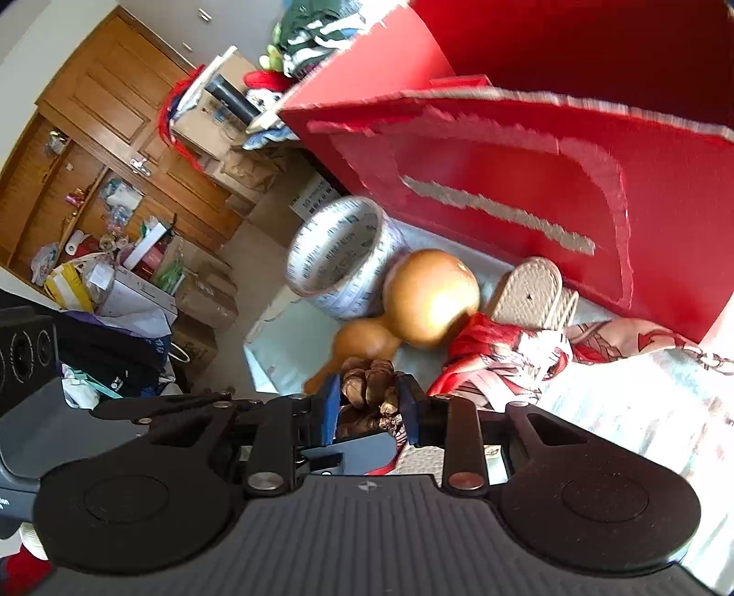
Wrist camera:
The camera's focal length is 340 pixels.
Any idea how far the glossy brown gourd at pixel (429, 298) is from pixel (553, 70)? Round it.
Answer:
roughly 25 centimeters
i need the depth for the glossy brown gourd at pixel (429, 298)
Round it.
Answer:
roughly 17 centimeters
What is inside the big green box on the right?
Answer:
The big box is red, not green, and nothing can be seen inside it from here.
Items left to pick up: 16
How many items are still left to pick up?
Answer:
There are 16 items left to pick up.
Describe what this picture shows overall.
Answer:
A black gripper reaches over a pale cloth-covered surface holding a brown gourd, a round patterned container, a red patterned cloth and a large red box. A brown pinecone-like object is between the gripper's jaws. Behind is a cluttered room with a wooden door, shelves and cardboard boxes.
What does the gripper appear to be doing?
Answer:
Grasping a brown pinecone-like object
